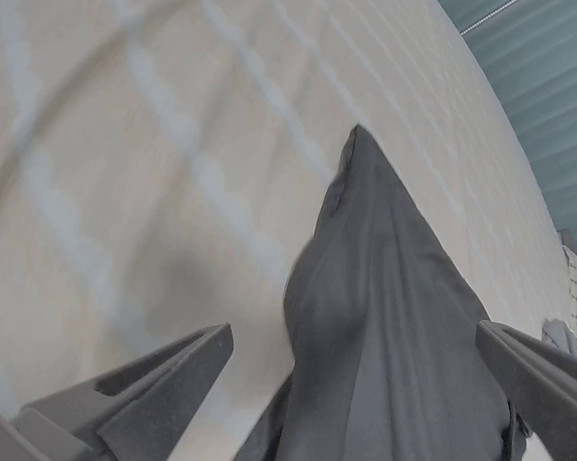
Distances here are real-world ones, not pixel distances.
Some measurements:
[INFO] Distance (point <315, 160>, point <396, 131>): 13 centimetres
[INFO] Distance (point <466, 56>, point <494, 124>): 30 centimetres
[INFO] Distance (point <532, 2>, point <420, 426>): 151 centimetres
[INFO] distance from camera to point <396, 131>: 26 centimetres
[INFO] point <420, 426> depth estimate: 18 centimetres
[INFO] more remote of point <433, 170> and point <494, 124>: point <494, 124>
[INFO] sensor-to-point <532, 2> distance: 57 centimetres
